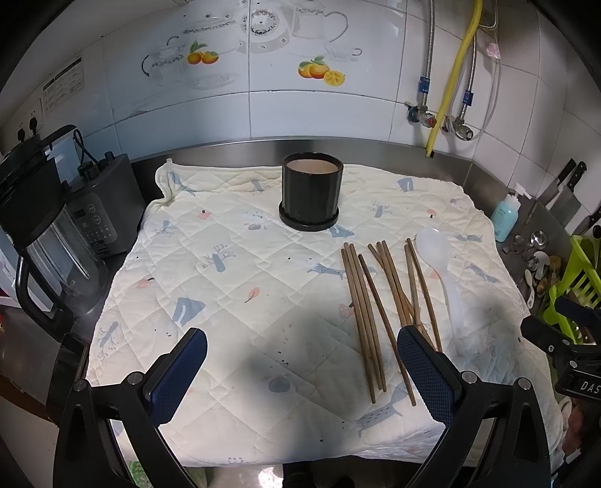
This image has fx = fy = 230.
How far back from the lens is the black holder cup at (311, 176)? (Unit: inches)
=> approx. 13.2 in
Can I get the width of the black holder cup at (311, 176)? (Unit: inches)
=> approx. 3.8 in
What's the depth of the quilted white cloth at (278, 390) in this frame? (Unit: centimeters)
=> approx. 22.4 cm
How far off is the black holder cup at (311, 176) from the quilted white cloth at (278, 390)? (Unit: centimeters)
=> approx. 29.3 cm
